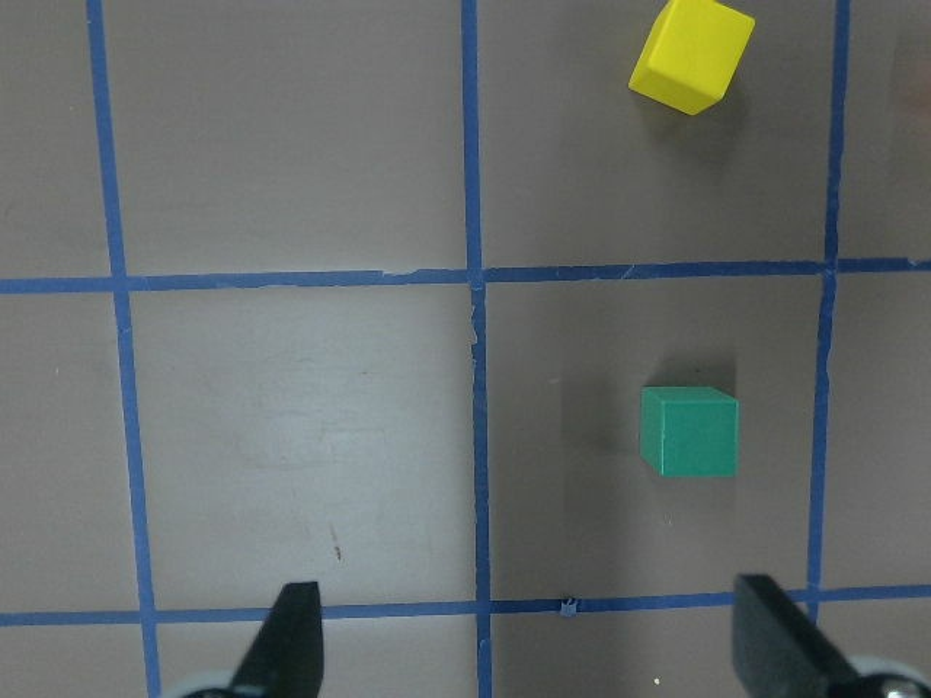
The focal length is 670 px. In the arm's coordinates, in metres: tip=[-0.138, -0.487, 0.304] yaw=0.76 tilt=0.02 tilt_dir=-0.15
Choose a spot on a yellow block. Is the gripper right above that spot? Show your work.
Yellow block: at (696, 42)
Going straight down, the gripper lands at: (481, 379)
Error right in the picture ≈ 0.124 m
Error up in the picture ≈ 0.205 m
Picture right, in the arm's axes = (cos(yaw), sin(yaw)) = (cos(0.76), sin(0.76)) = (0.725, 0.689)
Picture up, in the arm's axes = (-sin(yaw), cos(yaw)) = (-0.689, 0.725)
Move = error right × picture right + error up × picture up = 0.124 × (0.725, 0.689) + 0.205 × (-0.689, 0.725) = (-0.051, 0.234) m
Target = tip + move = (-0.138, -0.487) + (-0.051, 0.234) = (-0.189, -0.253) m
Distance to move = √((-0.051)² + 0.234²) = 0.239 m
Lined up (within 0.02 m)? 0.239 ≥ 0.02, so no
